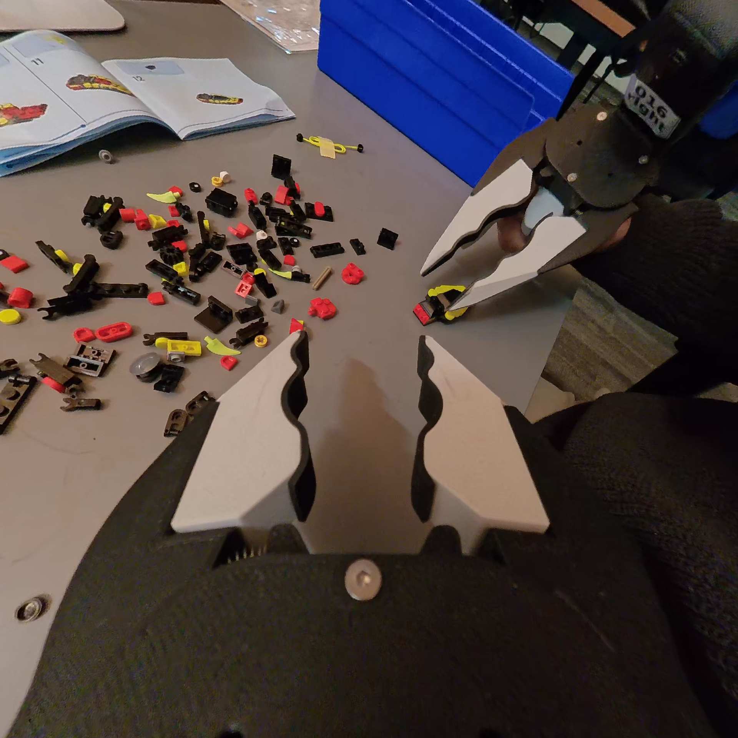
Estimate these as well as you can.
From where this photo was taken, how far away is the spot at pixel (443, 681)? 4.1 centimeters
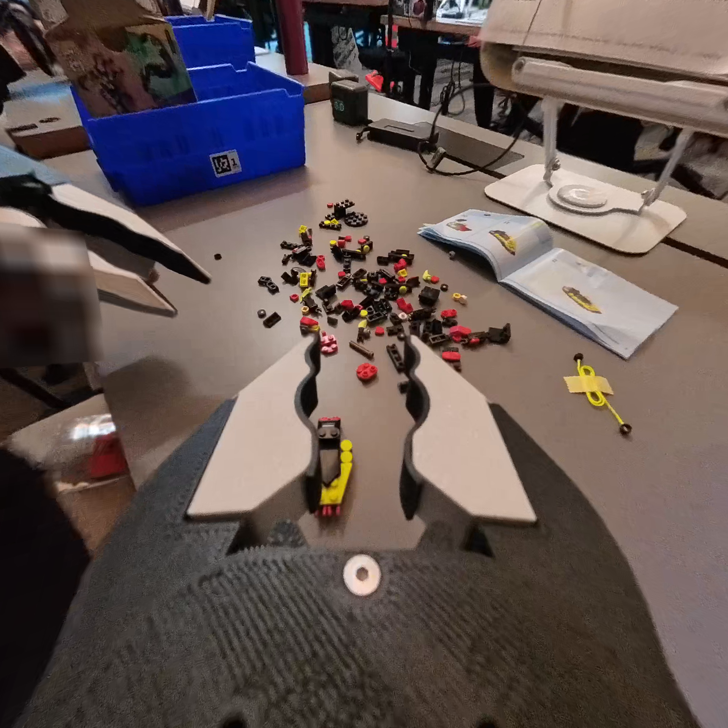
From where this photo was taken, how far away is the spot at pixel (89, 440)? 16.8 centimeters
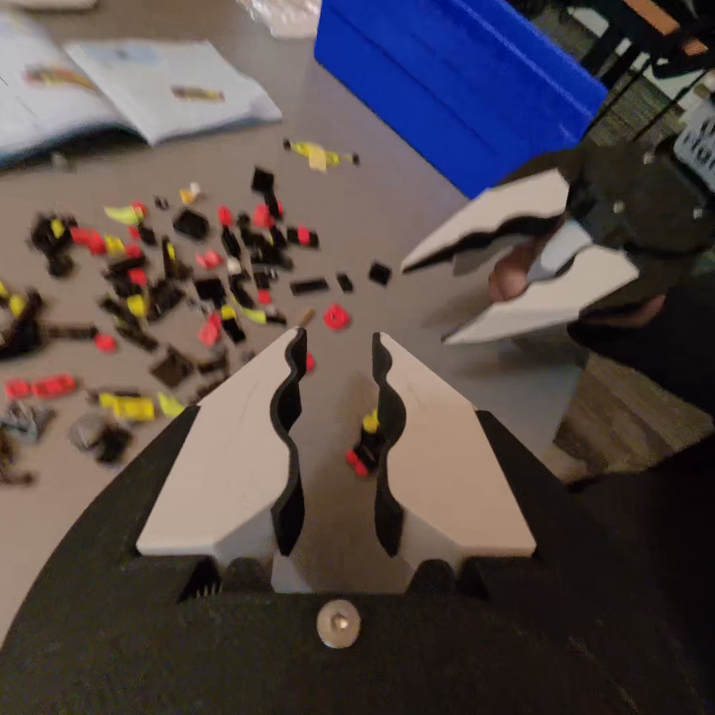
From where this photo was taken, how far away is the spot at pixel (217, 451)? 8.0 centimeters
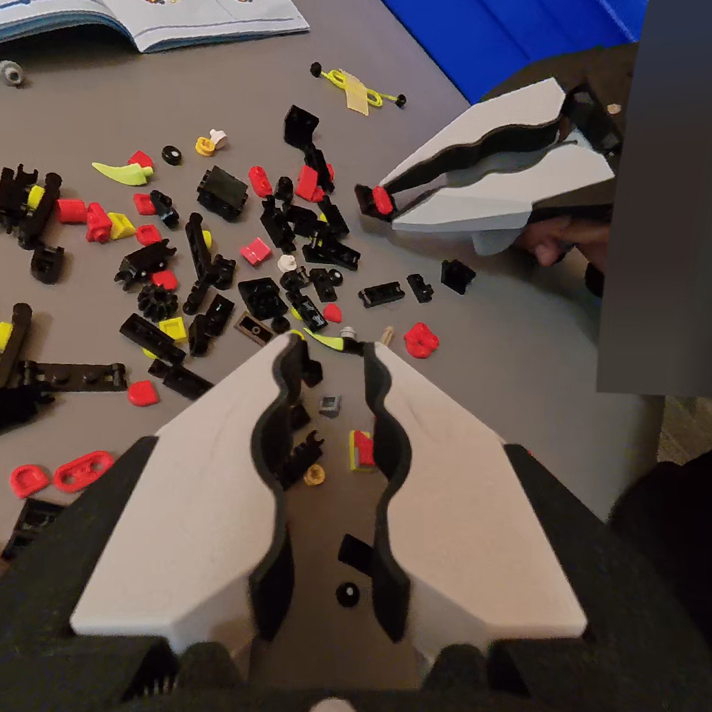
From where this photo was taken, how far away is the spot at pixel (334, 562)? 17.0 centimeters
